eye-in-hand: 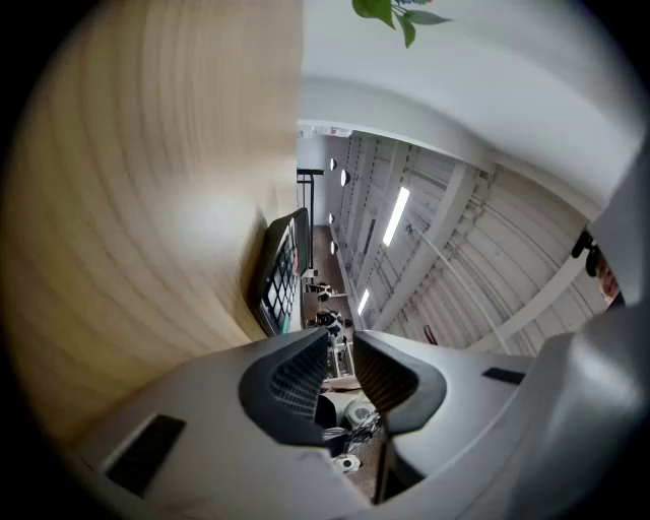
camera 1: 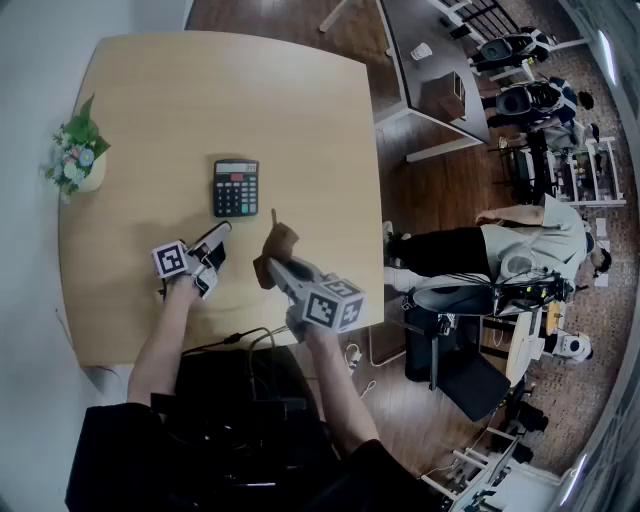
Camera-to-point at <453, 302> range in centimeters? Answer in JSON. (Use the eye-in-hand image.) {"estimate_cm": 203}
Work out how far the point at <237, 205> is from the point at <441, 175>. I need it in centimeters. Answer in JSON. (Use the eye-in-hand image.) {"estimate_cm": 297}
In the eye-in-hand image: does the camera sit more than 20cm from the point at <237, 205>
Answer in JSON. {"estimate": false}
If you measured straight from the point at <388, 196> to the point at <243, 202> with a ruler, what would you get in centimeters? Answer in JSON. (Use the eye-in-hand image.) {"estimate_cm": 384}
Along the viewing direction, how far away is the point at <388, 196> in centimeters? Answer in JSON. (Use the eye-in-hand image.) {"estimate_cm": 342}
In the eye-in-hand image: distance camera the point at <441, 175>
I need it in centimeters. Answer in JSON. {"estimate_cm": 205}
